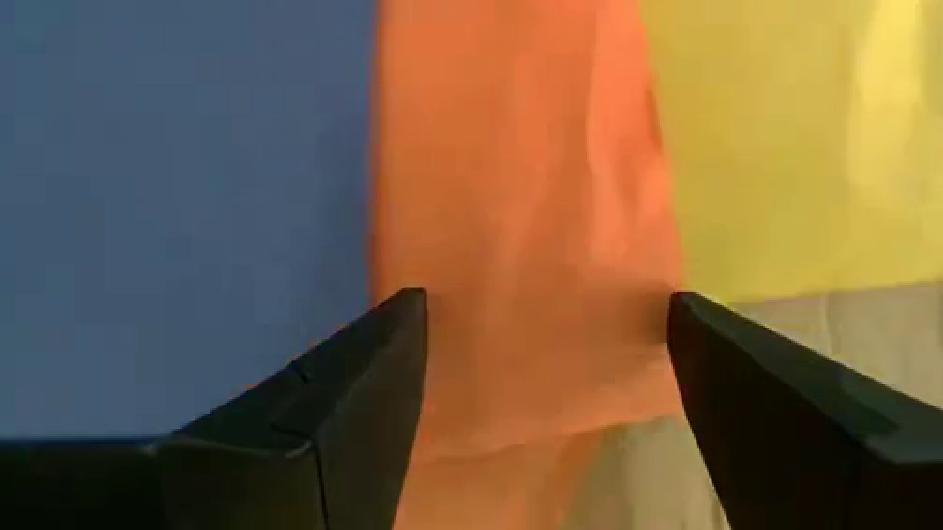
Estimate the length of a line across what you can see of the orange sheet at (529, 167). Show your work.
Physical size ≈ 5.2 cm
Edge pixels: (375, 167), (666, 167)
Apparent size = 666 - 375 = 291 px
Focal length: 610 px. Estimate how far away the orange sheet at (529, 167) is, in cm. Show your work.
Distance from the camera = focal length * physical size / apparent size = 610 * 5.2 / 291 = 10.9 cm
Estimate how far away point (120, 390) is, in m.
0.117
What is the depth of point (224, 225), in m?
0.114
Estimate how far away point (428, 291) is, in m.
0.111
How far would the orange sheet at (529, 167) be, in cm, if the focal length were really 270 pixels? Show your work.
Distance from the camera = focal length * physical size / apparent size = 270 * 5.2 / 291 = 4.8 cm
